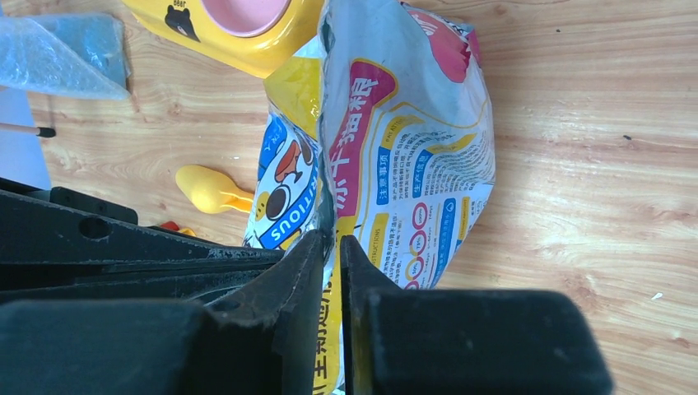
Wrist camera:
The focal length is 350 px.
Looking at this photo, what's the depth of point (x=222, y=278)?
138 mm

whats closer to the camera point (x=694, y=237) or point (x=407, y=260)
point (x=407, y=260)

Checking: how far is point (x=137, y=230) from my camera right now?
122 mm

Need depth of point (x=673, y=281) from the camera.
307 mm

